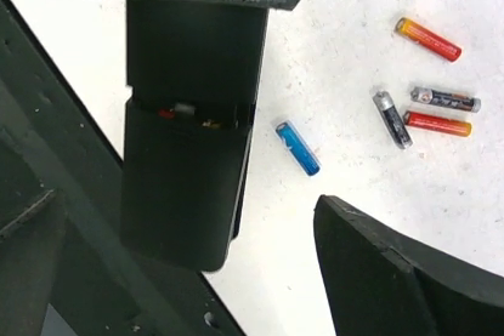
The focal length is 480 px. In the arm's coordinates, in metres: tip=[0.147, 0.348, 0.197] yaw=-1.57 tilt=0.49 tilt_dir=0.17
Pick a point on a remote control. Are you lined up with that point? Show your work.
Remote control: at (181, 155)
Spot straight below the gripper: (187, 201)
Gap right in the picture: about -0.001 m
Gap up in the picture: about 0.016 m
Picture right, in the arm's axes = (cos(yaw), sin(yaw)) = (cos(-1.57), sin(-1.57)) = (0.001, -1.000)
Picture up, in the arm's axes = (-sin(yaw), cos(yaw)) = (1.000, 0.001)
Move = gap right * picture right + gap up * picture up = -0.001 * (0.001, -1.000) + 0.016 * (1.000, 0.001) = (0.016, 0.001) m
New position = tip + move = (0.147, 0.348) + (0.016, 0.001) = (0.163, 0.349) m
Distance to move = sqrt(0.016^2 + 0.001^2) = 0.016 m
Lined up (within 0.02 m)? 0.016 < 0.02, so yes
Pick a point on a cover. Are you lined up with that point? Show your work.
Cover: at (175, 192)
Spot straight below the gripper: (187, 201)
Gap right in the picture: about -0.003 m
Gap up in the picture: about 0.003 m
Picture right, in the arm's axes = (cos(yaw), sin(yaw)) = (cos(-1.57), sin(-1.57)) = (0.001, -1.000)
Picture up, in the arm's axes = (-sin(yaw), cos(yaw)) = (1.000, 0.001)
Move = gap right * picture right + gap up * picture up = -0.003 * (0.001, -1.000) + 0.003 * (1.000, 0.001) = (0.003, 0.003) m
New position = tip + move = (0.147, 0.348) + (0.003, 0.003) = (0.150, 0.351) m
Distance to move = sqrt(0.003^2 + 0.003^2) = 0.004 m
Lined up (within 0.02 m)? 0.004 < 0.02, so yes
